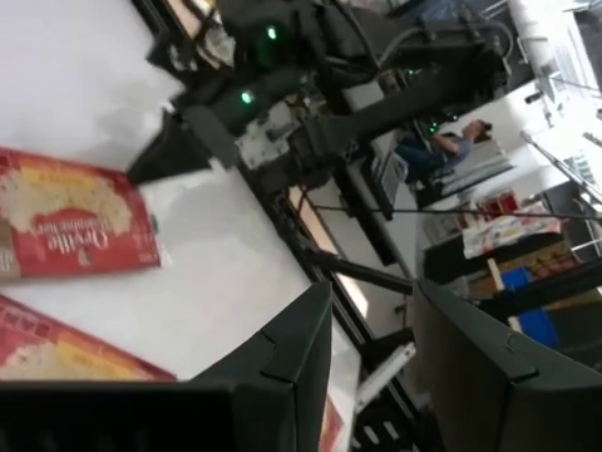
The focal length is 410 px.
30 inches — is the spot at pixel (409, 52) closer than that to the camera? Format: JSON
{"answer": true}

Do you think the spot at pixel (524, 249) or the spot at pixel (26, 215) is closer to the camera? Format: JSON
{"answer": "spot at pixel (26, 215)"}

the spot at pixel (52, 28) or the spot at pixel (159, 98) nearer to camera
Format: JSON
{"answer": "spot at pixel (52, 28)"}

Taking the spot at pixel (69, 289) as the reference, how far behind it is the spot at pixel (470, 72) in depth? [inches] No need to be exact. Format: JSON
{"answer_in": 7}

